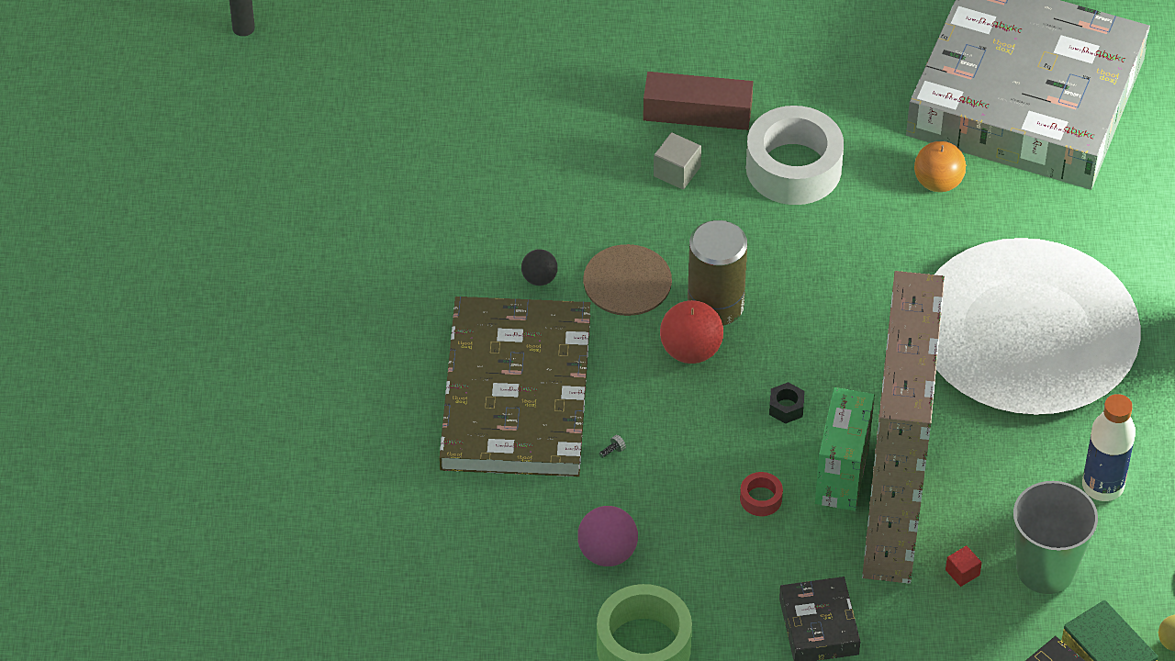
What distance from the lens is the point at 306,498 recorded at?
4065mm

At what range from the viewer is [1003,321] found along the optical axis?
4.21 m

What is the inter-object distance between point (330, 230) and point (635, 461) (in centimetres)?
49.1

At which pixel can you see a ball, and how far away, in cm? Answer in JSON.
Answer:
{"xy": [539, 267], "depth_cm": 421.9}

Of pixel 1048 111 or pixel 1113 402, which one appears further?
pixel 1048 111

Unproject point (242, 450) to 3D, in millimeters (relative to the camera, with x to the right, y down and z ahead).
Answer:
(-389, 135, 4106)

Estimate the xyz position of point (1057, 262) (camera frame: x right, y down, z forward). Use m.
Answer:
(0.550, -0.080, 4.257)

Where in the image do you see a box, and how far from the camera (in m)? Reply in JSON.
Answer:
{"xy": [903, 426], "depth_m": 3.769}

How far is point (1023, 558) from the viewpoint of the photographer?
3948 millimetres

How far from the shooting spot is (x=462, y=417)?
410.3cm

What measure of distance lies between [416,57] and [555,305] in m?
0.44

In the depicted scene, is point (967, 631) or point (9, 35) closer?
point (967, 631)

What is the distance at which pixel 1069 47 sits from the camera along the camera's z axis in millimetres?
4394

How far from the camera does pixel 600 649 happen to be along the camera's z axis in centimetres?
391.0

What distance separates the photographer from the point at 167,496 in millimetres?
4068

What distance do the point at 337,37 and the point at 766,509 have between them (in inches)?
34.65

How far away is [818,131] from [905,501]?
0.64 m

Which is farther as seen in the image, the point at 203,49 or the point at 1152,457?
the point at 203,49

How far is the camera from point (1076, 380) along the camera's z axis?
415.5 cm
